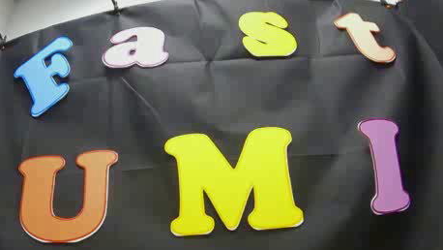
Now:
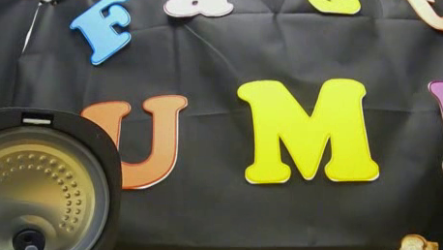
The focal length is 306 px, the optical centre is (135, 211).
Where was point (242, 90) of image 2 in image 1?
[169, 144]
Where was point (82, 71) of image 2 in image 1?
[22, 122]
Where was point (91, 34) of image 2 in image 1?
[33, 84]
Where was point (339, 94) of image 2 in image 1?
[263, 143]
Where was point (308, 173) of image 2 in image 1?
[231, 224]
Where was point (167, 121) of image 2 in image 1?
[98, 176]
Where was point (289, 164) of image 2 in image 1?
[213, 215]
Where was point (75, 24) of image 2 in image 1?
[19, 73]
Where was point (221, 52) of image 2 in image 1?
[152, 105]
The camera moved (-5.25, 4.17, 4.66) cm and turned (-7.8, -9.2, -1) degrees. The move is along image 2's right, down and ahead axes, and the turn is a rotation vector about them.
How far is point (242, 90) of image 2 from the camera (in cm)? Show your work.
Same point in image 1: (169, 144)
Lens distortion: too large to triangulate
Depth ≈ 67.3 cm
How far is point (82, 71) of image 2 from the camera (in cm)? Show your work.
Same point in image 1: (22, 122)
Lens distortion: too large to triangulate
Depth ≈ 90.8 cm
